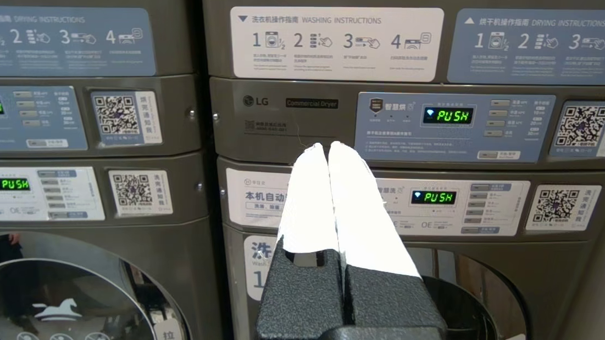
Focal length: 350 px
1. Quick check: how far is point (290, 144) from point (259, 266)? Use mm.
245
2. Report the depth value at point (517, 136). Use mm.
529
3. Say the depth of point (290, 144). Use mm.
552
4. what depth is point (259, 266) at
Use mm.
652
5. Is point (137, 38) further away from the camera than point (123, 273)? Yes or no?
No
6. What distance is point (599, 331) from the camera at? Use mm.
679
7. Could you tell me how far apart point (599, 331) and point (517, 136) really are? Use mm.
457
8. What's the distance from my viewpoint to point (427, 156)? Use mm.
543
